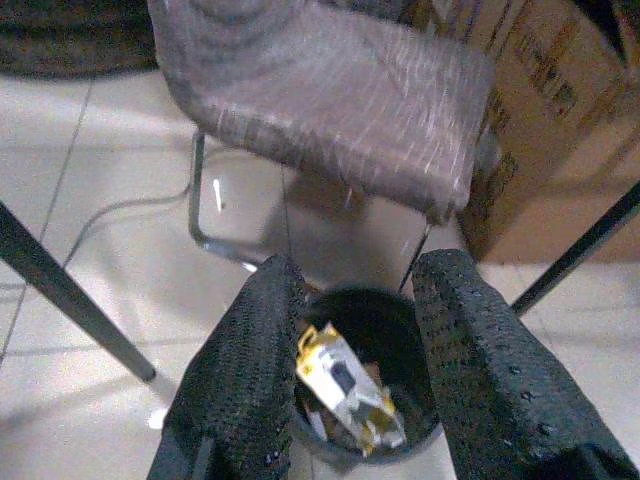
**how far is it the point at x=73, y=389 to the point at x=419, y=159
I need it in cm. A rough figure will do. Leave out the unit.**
70

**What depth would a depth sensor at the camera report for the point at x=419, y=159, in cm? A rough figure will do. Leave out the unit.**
55

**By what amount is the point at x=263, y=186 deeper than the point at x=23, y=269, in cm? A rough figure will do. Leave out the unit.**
64

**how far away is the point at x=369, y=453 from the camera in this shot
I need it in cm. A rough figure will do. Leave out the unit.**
60

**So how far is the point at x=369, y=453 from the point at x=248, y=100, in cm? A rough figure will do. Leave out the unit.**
55

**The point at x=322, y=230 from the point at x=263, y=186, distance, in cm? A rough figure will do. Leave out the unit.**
19

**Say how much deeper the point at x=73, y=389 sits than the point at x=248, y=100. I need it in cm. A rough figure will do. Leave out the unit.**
13

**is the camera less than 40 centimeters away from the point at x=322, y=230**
No

